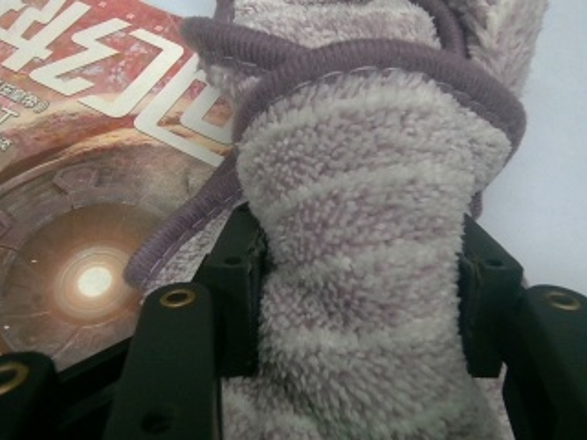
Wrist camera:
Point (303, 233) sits 7.6 cm from the camera.
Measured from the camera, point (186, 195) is 12.5 cm away.
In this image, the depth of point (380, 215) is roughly 7.4 cm.
